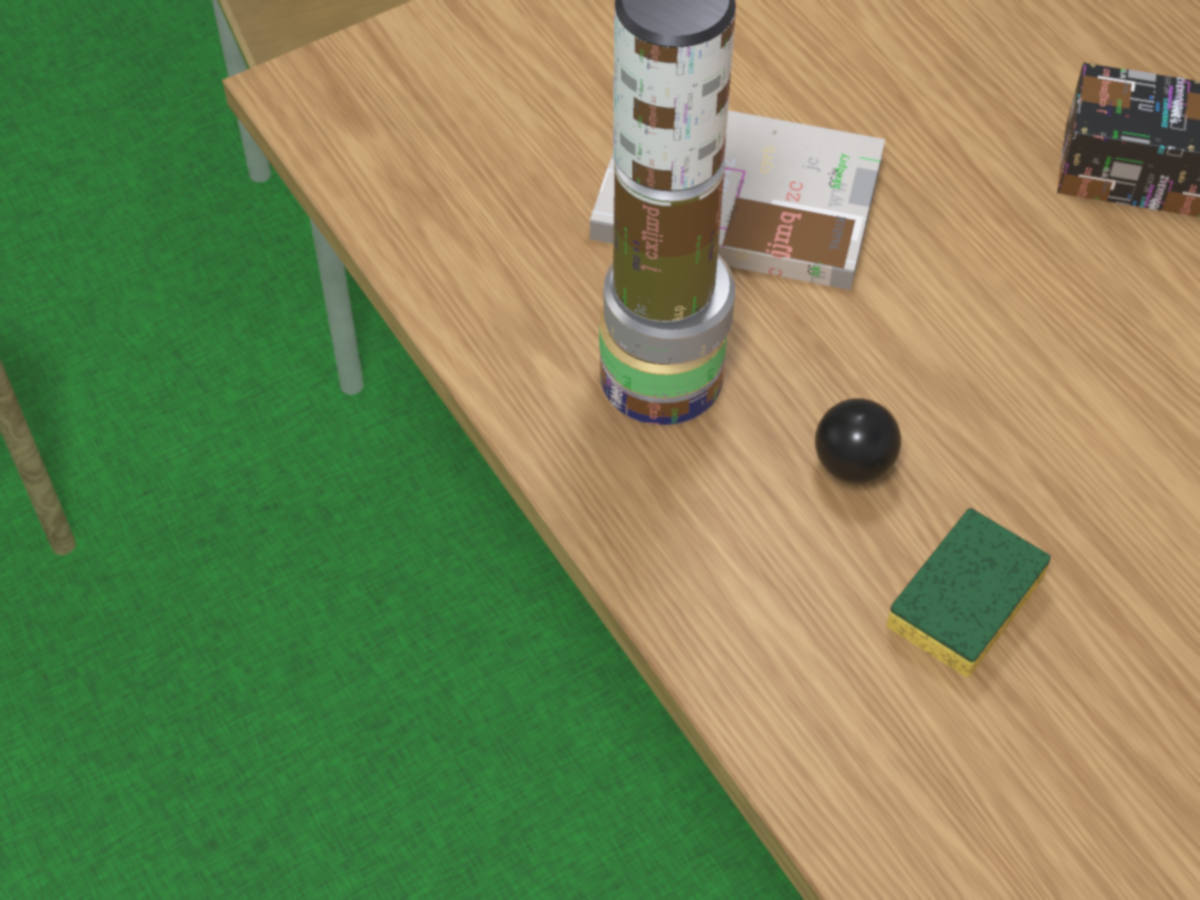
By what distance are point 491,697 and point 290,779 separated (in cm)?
23.5

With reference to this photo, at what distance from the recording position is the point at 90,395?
2.39m

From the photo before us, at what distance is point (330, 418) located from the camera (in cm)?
237.2

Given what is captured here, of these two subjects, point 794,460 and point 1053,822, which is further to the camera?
point 794,460

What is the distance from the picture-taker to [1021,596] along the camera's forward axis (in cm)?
121.7

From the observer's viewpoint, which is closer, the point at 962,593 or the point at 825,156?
the point at 962,593

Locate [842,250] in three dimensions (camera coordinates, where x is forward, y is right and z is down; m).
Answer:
(1.385, 0.172, -0.142)

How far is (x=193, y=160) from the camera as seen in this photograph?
8.579 feet

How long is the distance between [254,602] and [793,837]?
1.19 m

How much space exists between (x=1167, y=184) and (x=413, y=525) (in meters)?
1.11

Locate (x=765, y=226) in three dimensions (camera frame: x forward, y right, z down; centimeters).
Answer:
(139.8, 11.9, -16.0)

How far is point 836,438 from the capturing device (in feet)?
4.13

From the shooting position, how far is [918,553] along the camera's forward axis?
126.5 centimetres

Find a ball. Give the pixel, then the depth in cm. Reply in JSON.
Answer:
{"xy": [858, 441], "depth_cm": 125.3}

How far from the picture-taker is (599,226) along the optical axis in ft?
4.61

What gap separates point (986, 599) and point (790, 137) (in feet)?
1.35

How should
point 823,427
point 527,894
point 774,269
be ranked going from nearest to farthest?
point 823,427
point 774,269
point 527,894

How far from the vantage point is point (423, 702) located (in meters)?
2.15

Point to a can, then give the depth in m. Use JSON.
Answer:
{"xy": [671, 89], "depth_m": 1.067}
